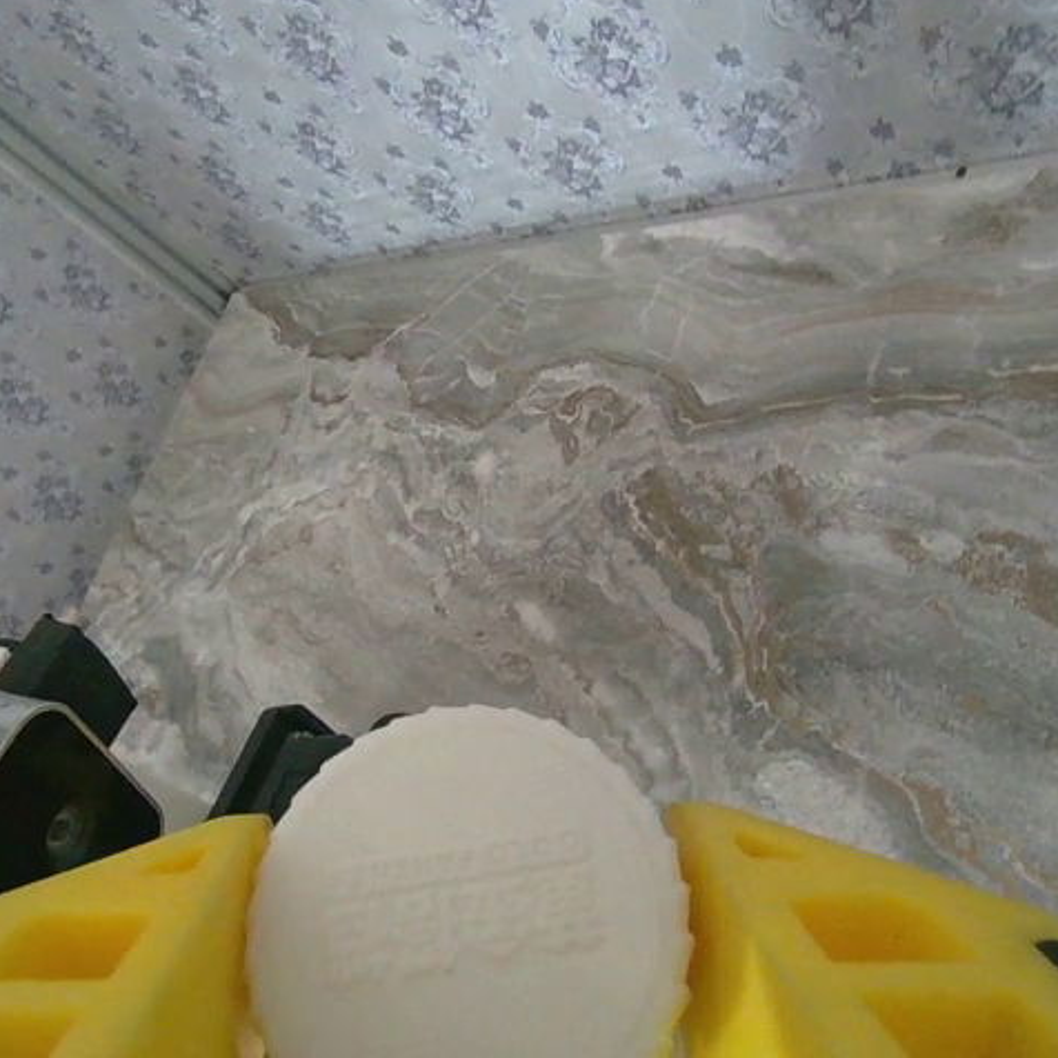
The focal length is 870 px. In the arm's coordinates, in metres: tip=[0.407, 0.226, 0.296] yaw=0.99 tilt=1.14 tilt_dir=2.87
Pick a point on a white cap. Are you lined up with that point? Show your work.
White cap: at (470, 892)
Going straight down, the gripper lands at: (470, 854)
Offset right in the picture ≈ 0.008 m
Offset up in the picture ≈ -0.007 m
Picture right, in the arm's axes = (cos(yaw), sin(yaw)) = (cos(0.99), sin(0.99)) = (0.549, 0.836)
Picture up, in the arm's axes = (-sin(yaw), cos(yaw)) = (-0.836, 0.549)
Move = offset right × picture right + offset up × picture up = 0.008 × (0.549, 0.836) + (-0.007) × (-0.836, 0.549) = (0.010, 0.003) m
Goal = tip + move = (0.407, 0.226) + (0.010, 0.003) = (0.417, 0.229) m
Distance to move = √(0.010² + 0.003²) = 0.010 m
Lined up (within 0.02 m)? 0.010 < 0.02, so yes
